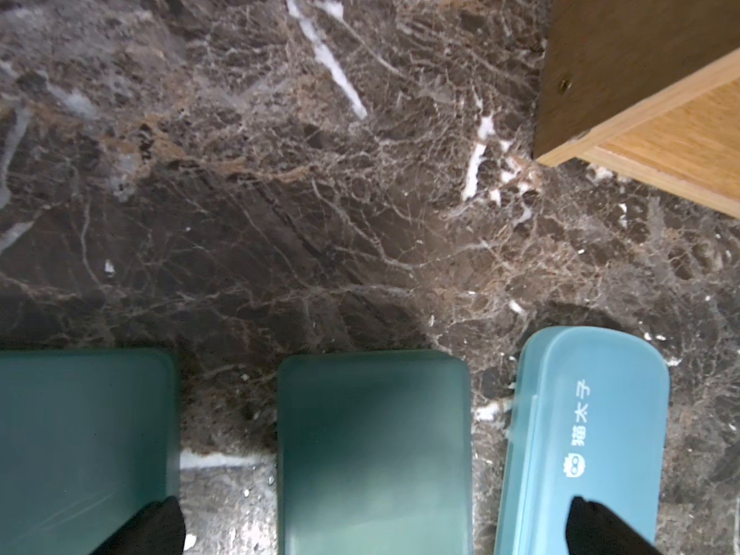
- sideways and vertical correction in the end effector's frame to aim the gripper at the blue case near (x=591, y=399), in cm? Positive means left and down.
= [-8.9, 2.0]
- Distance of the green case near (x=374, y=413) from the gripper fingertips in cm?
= 3.7
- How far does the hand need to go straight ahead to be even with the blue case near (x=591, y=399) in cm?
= 6.7
